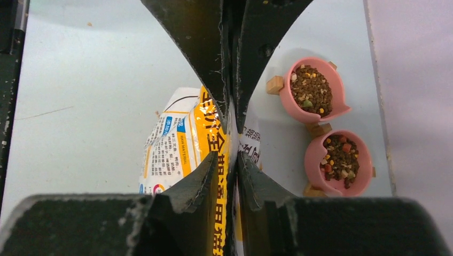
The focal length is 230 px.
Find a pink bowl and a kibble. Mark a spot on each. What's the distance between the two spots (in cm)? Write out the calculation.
Pink bowl: at (305, 117), depth ≈ 42.1 cm
Kibble: at (340, 168), depth ≈ 43.8 cm
Offset across the image ≈ 12.1 cm
Depth offset = 43.8 - 42.1 = 1.7 cm
Distance = √(offset across the image² + depth offset²) = √(12.1² + 1.7²) = 12.2 cm
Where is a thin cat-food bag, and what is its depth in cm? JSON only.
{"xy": [189, 134], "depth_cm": 20.3}
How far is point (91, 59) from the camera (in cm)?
37.7
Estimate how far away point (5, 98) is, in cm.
33.1
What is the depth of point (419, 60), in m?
0.486
